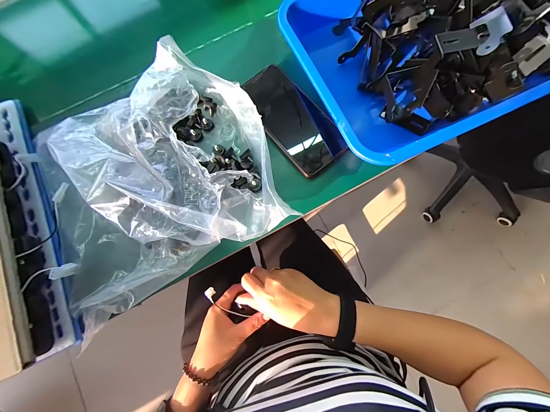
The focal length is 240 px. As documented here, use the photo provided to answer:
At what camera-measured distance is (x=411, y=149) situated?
0.850 feet

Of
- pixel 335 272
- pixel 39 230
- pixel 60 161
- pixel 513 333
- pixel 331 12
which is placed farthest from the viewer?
pixel 513 333

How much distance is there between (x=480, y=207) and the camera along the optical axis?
1.003 meters

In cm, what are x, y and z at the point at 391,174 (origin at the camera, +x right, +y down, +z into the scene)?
(53.0, -14.6, 107.7)

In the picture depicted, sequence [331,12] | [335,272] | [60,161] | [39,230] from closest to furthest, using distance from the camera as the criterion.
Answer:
[60,161], [39,230], [331,12], [335,272]

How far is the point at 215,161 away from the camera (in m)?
0.299

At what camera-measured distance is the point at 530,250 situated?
0.986 meters

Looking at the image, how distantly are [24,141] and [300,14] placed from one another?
42.1cm

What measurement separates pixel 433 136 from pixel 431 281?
0.962m

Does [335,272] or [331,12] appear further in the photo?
[335,272]

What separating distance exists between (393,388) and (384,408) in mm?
24

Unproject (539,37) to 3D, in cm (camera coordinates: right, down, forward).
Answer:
(27.4, -17.4, 24.5)

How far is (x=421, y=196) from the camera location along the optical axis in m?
1.037

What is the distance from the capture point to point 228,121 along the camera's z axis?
328mm

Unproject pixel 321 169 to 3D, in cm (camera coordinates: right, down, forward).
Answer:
(5.9, -4.6, 29.9)

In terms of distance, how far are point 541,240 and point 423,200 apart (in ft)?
1.634

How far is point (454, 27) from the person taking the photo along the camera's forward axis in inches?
11.81

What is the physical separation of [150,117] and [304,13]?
0.863 ft

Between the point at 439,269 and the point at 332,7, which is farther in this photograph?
the point at 439,269

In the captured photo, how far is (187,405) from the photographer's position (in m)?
0.312

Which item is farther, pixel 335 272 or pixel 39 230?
pixel 335 272

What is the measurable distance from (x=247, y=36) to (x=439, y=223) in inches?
40.78

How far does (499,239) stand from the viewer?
99.6 cm
